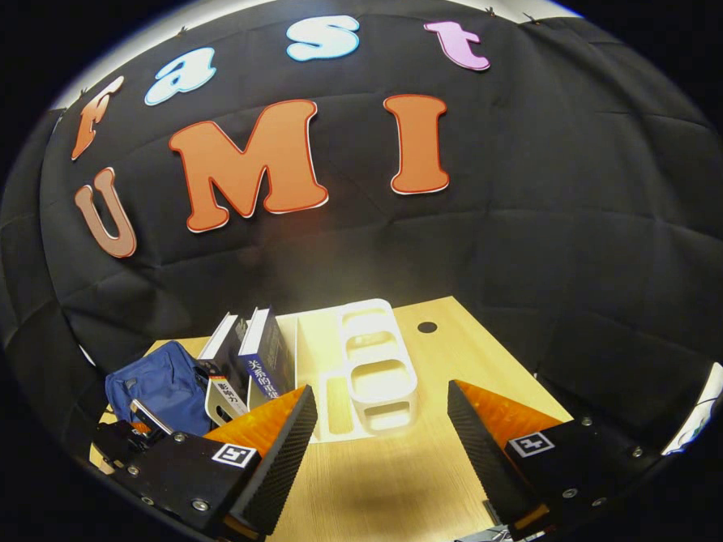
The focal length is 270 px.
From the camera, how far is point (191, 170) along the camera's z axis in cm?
46.5

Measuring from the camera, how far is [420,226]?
0.669 meters

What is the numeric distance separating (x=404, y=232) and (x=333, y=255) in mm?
198

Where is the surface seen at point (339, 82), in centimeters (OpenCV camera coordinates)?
(-5.8, -51.0, 45.9)

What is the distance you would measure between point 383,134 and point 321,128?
14.8 centimetres

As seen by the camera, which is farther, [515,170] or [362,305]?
[515,170]

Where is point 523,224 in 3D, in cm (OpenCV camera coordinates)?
(51.1, -17.0, 69.7)

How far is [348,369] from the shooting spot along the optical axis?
1.141 ft

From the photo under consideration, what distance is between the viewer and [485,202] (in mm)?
673

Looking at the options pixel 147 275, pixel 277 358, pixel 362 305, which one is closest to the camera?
pixel 277 358

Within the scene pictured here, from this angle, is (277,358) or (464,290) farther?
(464,290)

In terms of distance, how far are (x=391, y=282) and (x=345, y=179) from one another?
345 mm

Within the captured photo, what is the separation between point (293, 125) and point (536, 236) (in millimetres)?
750

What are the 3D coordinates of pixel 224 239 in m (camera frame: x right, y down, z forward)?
(-0.341, -0.090, 0.576)

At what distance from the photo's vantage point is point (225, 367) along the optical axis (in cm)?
32.7

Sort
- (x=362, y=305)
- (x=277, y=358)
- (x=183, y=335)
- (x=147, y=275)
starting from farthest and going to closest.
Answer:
(x=183, y=335) → (x=147, y=275) → (x=362, y=305) → (x=277, y=358)

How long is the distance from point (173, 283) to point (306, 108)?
2.087 feet

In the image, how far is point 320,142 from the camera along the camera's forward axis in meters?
0.519

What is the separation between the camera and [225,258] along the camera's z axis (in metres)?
0.605

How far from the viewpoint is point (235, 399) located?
327 millimetres

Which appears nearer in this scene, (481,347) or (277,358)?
(277,358)

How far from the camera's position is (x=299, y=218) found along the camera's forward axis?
594mm

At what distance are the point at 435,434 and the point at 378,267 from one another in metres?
0.491
